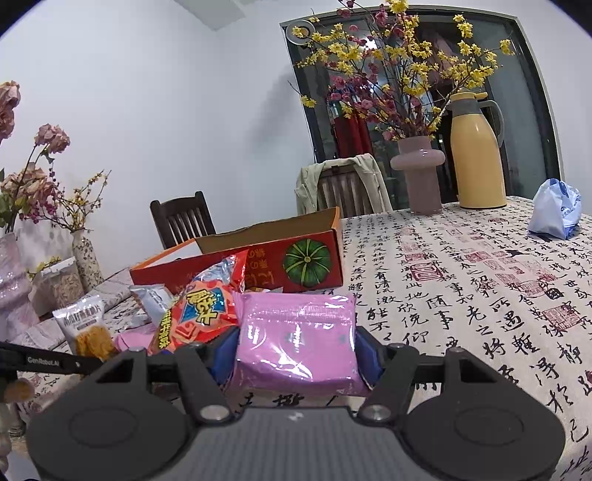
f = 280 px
Q: Give me the depth of the spot at pixel (402, 190). Use meters. Round it.
A: 2.10
Q: Let me check the distance from the spot at pixel (402, 190) to the spot at pixel (279, 430). Use meters. Round it.
A: 2.32
Q: how far away is the spot at pixel (279, 430) from the camera in this shot
Use meters. Round it.
A: 0.05
Q: Estimate how far from the lens the spot at pixel (68, 273) is. Use meters. Round it.
A: 0.52
Q: whats closer to the camera the spot at pixel (203, 212) or the spot at pixel (298, 244)
A: spot at pixel (298, 244)
